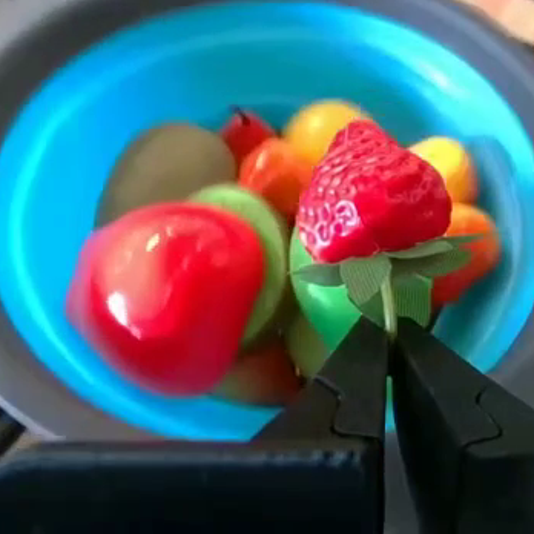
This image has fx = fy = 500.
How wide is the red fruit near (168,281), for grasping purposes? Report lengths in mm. 50 mm
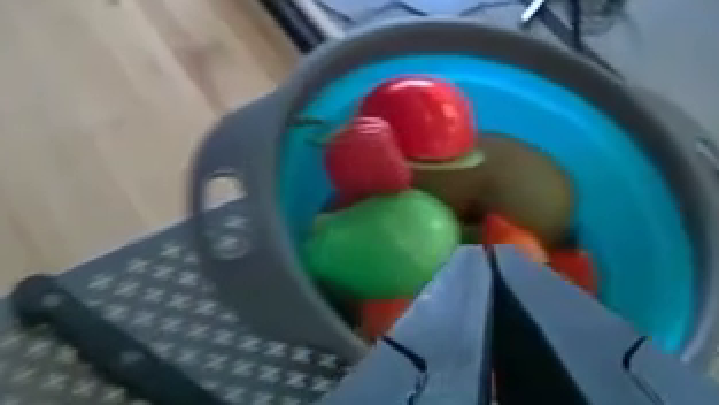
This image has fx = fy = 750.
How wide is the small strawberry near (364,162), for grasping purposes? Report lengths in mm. 28 mm
